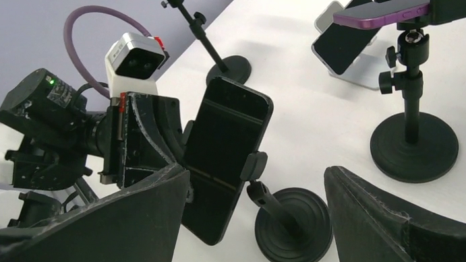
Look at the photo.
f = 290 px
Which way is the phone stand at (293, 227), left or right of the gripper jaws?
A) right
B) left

A)

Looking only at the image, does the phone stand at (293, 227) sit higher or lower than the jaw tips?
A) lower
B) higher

A)

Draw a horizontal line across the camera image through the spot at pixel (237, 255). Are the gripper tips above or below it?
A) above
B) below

A)

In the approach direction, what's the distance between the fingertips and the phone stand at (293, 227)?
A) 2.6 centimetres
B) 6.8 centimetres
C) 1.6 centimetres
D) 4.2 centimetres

B)

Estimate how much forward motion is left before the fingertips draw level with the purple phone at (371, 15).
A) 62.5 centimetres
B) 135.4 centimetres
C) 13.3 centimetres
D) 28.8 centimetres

C)

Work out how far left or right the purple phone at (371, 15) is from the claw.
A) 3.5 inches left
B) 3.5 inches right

B)

